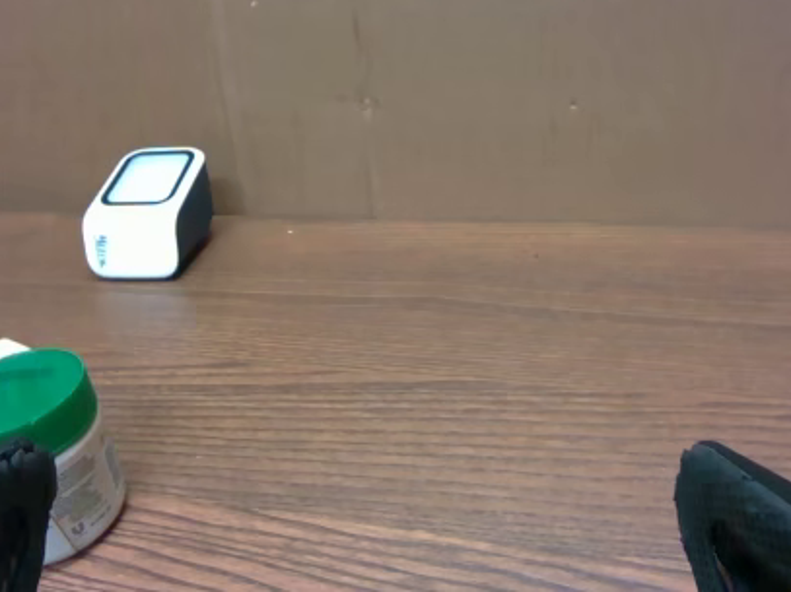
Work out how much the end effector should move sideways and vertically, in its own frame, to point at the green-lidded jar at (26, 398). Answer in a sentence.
The gripper should go 6.3in to the left and 4.5in down.

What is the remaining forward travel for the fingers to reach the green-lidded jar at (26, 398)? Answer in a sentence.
I'd say 6.2in.

